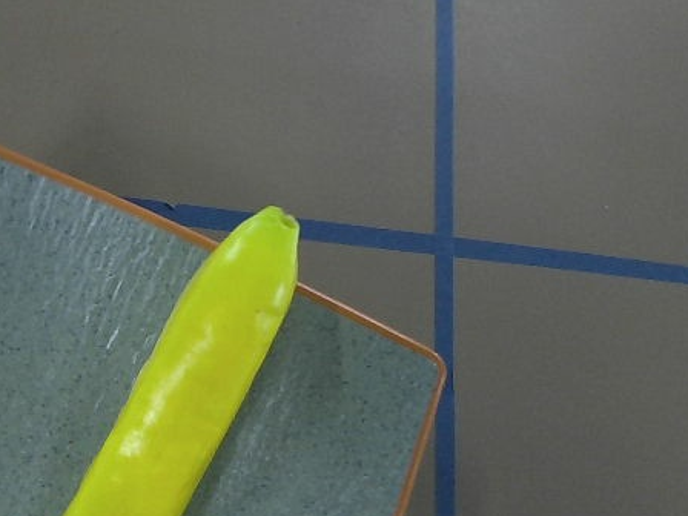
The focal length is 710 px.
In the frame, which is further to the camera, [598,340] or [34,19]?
[598,340]

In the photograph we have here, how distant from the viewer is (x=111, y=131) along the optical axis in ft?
1.026

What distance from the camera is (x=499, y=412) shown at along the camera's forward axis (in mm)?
352

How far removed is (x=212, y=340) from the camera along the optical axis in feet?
0.728

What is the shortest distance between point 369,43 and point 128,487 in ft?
0.817

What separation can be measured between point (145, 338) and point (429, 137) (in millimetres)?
190

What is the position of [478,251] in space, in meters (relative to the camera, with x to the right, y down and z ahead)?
(0.067, -0.003, 0.365)

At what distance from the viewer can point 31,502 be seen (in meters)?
0.225

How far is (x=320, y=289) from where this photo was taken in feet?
1.092

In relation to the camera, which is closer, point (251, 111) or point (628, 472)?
point (251, 111)

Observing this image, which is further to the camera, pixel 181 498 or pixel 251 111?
pixel 251 111

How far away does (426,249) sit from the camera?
356mm

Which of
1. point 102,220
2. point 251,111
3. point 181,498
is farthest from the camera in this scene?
point 251,111

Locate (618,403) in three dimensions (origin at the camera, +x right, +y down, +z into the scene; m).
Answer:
(0.140, 0.075, 0.376)

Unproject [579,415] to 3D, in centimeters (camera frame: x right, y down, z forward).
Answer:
(11.8, 7.9, 36.7)

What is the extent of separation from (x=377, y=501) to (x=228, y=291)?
0.100 m

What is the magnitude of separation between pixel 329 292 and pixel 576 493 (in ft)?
0.520

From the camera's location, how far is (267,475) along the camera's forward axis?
0.816 feet

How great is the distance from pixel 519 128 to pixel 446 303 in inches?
4.20

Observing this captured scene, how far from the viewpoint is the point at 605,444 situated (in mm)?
369

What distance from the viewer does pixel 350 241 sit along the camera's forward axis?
0.343 metres

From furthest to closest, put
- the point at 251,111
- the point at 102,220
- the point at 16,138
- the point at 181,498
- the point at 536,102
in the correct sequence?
the point at 536,102 → the point at 251,111 → the point at 16,138 → the point at 102,220 → the point at 181,498

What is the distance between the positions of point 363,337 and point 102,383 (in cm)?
9.5
